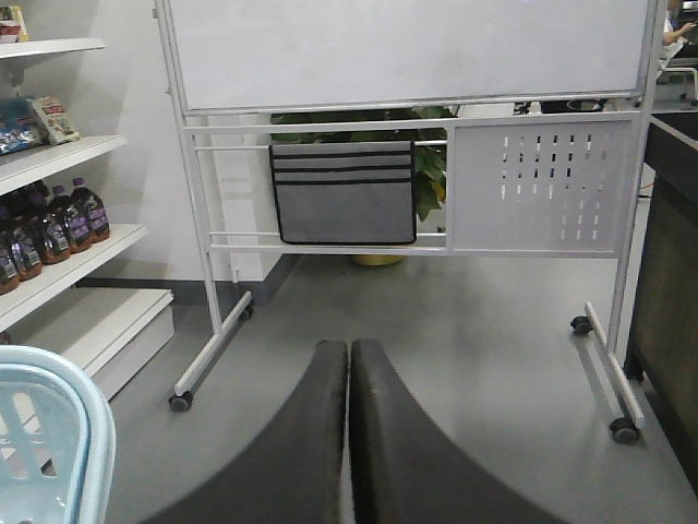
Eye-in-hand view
(1) State the gripper-frame displacement from the fingertips to the light blue basket. Measure in millimeters.
Solution: Left: 145 mm / down: 111 mm / forward: 125 mm
